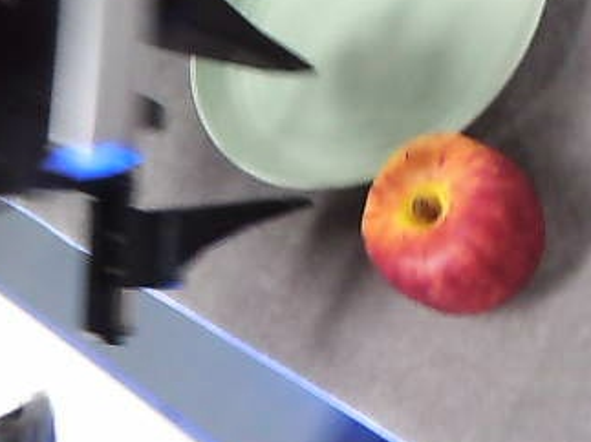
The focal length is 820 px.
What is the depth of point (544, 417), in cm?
33.5
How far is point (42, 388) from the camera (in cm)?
46.0
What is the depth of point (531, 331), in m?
0.348
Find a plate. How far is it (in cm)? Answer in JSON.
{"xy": [376, 0], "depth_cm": 44.2}
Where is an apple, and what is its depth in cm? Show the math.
Position in the image: (456, 220)
Edge pixels: (373, 184), (537, 266)
Span in the image = √((537 − 373)² + (266 − 184)²) = 183 px
True span ≈ 7.2 cm
Depth = focal length × true span ÷ span in the image = 820 × 7.2 ÷ 183 = 32.3 cm
